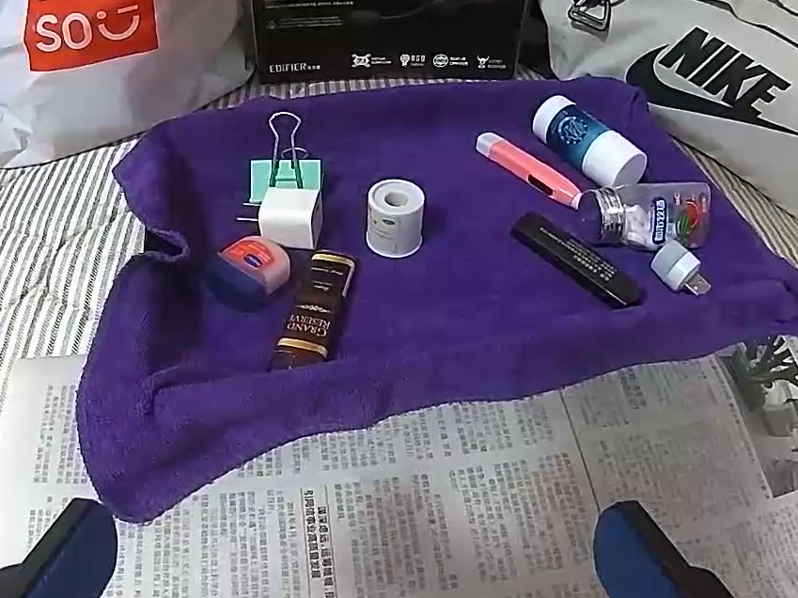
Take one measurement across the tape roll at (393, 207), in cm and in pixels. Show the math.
Actual size ≈ 4.1 cm
Edge pixels: (393, 258), (397, 180)
Apparent size = √((397 − 393)² + (258 − 180)²) = 78 px
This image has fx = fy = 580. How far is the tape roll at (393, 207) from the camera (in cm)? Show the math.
Depth = focal length × actual size / apparent size = 580 × 4.1 / 78 = 30.5 cm
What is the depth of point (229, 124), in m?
0.336
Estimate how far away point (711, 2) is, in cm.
30.6
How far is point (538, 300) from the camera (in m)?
0.283
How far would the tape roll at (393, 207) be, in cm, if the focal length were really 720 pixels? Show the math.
Depth = focal length × actual size / apparent size = 720 × 4.1 / 78 = 37.8 cm
